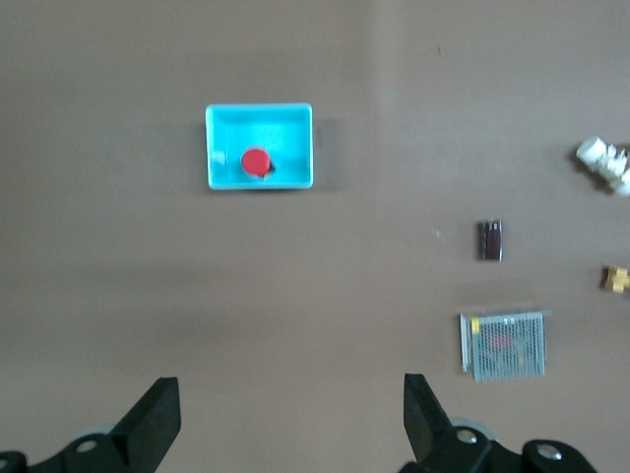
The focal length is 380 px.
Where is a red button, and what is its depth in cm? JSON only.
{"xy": [254, 162], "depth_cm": 51.2}
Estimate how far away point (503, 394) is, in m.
0.625
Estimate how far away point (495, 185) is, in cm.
58.9
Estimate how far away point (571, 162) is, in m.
0.584
